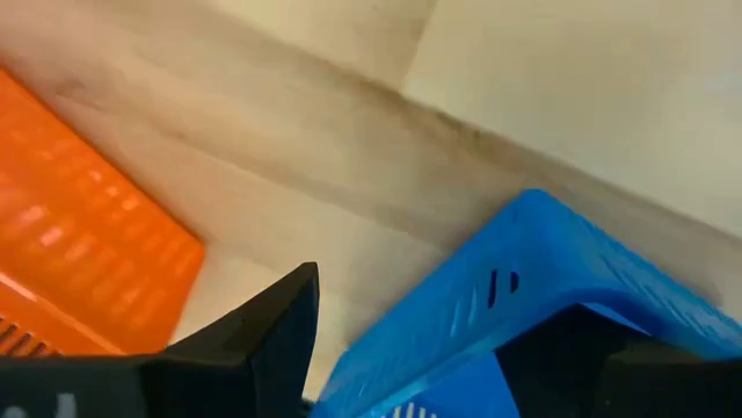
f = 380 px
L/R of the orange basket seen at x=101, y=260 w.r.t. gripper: left
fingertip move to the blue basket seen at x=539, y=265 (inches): right by 1; up by 1; back by 1
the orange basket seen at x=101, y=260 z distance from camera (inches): 5
